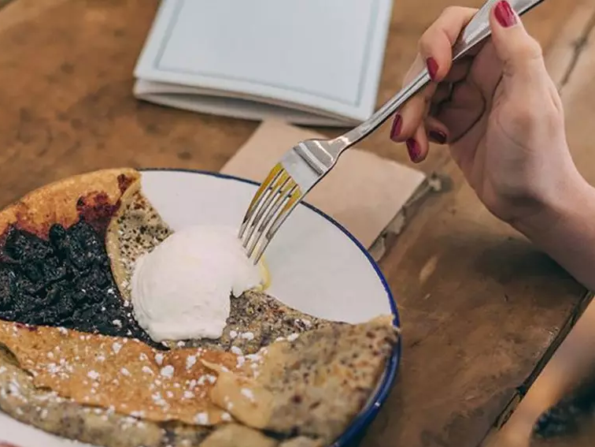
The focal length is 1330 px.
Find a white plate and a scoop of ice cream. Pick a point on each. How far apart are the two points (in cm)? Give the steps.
White plate: pixel (297, 283), depth ~ 67.3 cm
Scoop of ice cream: pixel (192, 283), depth ~ 64.9 cm
Offset across the image ~ 5.2 cm
Depth offset = 67.3 - 64.9 = 2.4 cm
Total distance = sqrt(offset across the image**2 + depth offset**2) = sqrt(5.2**2 + 2.4**2) = 5.7 cm
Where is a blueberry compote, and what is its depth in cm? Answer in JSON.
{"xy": [50, 284], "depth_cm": 65.1}
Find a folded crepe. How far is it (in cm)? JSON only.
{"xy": [116, 360], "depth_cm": 61.4}
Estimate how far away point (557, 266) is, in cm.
72.7
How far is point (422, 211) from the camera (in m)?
0.77
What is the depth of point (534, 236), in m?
0.72
